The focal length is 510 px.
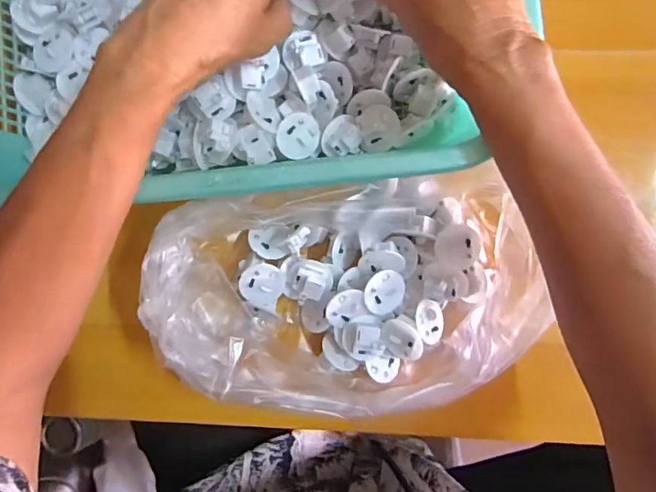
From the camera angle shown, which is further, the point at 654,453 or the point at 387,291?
the point at 387,291

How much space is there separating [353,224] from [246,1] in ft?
0.543

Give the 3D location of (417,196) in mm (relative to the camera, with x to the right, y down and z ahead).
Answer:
(67, -37, 380)

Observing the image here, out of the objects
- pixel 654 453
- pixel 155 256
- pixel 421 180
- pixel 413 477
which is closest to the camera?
pixel 654 453

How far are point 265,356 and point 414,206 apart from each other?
6.18 inches

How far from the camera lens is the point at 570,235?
259 mm

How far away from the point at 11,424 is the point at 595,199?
12.83 inches

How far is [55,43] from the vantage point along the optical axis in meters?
0.374

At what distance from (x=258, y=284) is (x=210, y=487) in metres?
0.182

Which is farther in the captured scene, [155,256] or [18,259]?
[155,256]

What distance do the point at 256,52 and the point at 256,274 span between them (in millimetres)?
152

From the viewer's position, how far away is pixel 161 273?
341mm

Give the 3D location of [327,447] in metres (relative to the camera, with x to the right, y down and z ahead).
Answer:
(0.000, 0.205, 0.518)

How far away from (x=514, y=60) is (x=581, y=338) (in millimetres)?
150

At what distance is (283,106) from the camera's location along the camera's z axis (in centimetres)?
37.6

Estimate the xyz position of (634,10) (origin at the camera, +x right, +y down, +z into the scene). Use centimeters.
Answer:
(25.0, -19.2, 41.4)

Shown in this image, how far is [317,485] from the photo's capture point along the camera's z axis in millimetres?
434

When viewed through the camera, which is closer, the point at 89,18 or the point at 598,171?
the point at 598,171

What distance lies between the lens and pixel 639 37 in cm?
42.0

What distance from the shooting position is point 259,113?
352 mm

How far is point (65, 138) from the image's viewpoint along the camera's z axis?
0.901 feet

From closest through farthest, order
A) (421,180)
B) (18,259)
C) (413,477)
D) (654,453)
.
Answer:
(654,453), (18,259), (421,180), (413,477)

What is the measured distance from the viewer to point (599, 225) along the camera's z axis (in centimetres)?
24.9
